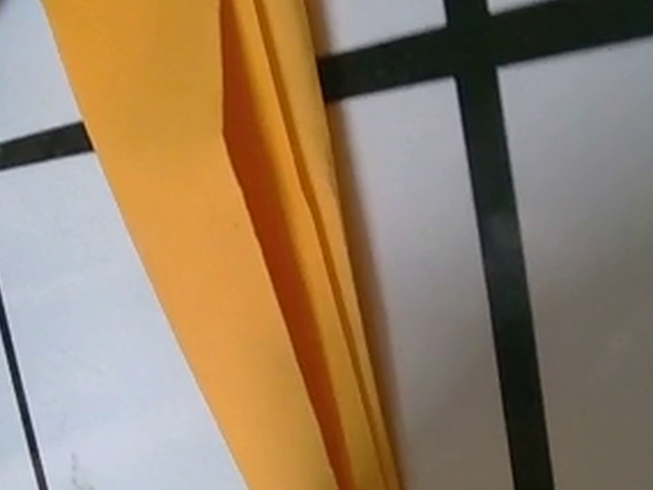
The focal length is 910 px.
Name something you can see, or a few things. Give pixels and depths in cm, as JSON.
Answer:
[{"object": "paper plane", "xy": [191, 125], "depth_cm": 8.9}]

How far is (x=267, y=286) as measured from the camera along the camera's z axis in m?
0.087

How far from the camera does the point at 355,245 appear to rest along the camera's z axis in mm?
81

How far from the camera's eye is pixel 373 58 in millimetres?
75

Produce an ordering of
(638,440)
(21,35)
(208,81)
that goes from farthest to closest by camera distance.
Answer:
(21,35)
(208,81)
(638,440)

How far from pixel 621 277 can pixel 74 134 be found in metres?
0.075

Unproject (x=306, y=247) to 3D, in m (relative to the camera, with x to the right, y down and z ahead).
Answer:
(-0.002, 0.000, 0.082)

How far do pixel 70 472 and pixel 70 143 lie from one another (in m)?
0.054

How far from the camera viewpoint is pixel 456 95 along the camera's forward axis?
0.228 feet

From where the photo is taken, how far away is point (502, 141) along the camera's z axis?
6.8 cm

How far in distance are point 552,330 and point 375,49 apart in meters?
0.026

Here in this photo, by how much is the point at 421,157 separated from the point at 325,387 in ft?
0.081

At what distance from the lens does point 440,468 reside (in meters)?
0.080

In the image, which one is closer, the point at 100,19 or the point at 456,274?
the point at 456,274

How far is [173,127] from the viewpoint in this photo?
92mm

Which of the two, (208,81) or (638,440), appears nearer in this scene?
(638,440)

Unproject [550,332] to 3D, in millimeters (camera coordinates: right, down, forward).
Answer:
(17, 7, 68)

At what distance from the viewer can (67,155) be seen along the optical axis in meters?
0.117
